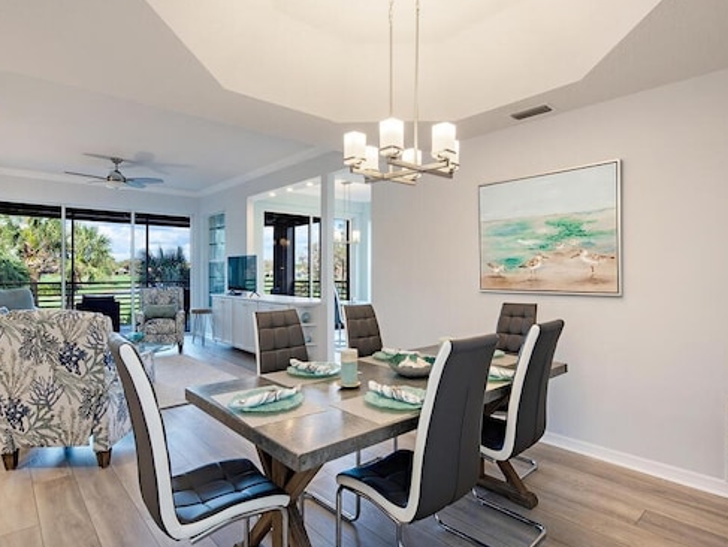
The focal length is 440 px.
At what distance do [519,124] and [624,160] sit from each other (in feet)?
2.87

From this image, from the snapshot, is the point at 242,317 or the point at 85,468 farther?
the point at 242,317

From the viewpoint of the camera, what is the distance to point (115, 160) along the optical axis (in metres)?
5.70

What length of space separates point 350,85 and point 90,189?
20.4ft

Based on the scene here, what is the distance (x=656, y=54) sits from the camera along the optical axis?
8.24ft

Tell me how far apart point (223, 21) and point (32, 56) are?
107 cm

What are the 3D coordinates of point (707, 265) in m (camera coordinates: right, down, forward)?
(2.15, -0.05, 2.75)

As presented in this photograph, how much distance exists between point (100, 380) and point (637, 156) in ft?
13.0

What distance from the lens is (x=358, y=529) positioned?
7.53 ft

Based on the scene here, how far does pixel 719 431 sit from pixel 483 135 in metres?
2.72

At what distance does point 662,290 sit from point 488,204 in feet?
4.79

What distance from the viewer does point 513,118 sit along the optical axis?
3.46 meters

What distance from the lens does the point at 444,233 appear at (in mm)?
4196

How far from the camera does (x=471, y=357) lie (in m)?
1.58

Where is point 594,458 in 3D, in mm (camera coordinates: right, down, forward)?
(1684, 1351, 3230)

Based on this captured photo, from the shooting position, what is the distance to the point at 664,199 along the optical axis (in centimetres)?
292

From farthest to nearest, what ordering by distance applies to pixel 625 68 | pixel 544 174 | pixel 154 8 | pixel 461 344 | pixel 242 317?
pixel 242 317
pixel 544 174
pixel 625 68
pixel 154 8
pixel 461 344

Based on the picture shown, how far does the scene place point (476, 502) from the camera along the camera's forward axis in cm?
258

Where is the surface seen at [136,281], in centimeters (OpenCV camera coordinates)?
(-421, 15, 816)

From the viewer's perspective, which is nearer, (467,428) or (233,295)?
(467,428)

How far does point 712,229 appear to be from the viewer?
274cm

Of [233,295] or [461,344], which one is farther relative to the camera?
[233,295]

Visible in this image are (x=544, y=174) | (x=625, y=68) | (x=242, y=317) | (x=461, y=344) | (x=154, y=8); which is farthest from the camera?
(x=242, y=317)
